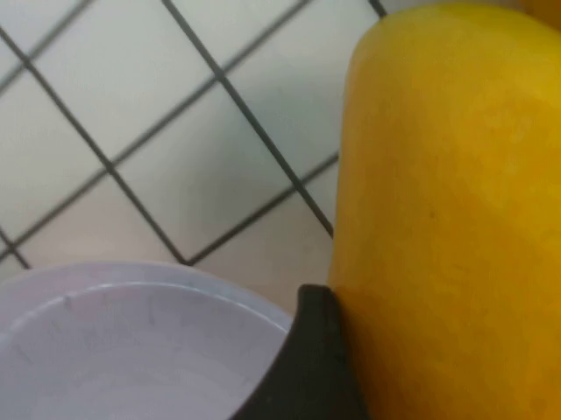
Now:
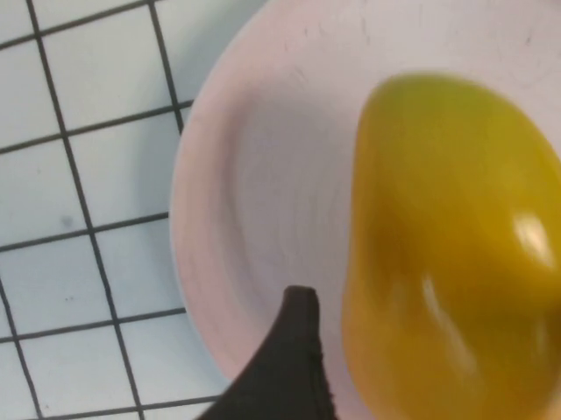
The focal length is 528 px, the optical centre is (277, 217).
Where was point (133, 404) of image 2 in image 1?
out of view
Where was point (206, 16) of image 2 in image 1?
out of view
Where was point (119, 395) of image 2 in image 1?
out of view
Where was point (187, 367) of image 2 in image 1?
out of view
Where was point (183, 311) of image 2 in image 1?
out of view
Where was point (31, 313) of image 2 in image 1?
out of view
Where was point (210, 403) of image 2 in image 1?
on the gripper
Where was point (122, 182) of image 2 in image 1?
out of view
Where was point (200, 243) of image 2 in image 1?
out of view
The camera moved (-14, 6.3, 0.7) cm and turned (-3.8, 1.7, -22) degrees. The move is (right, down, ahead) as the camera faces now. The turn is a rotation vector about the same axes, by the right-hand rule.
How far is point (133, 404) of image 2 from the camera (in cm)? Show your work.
In image 1: out of view, so can't triangulate
Depth ≈ 23.1 cm
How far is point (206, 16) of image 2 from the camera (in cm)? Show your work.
In image 1: out of view, so can't triangulate
Depth ≈ 19.8 cm
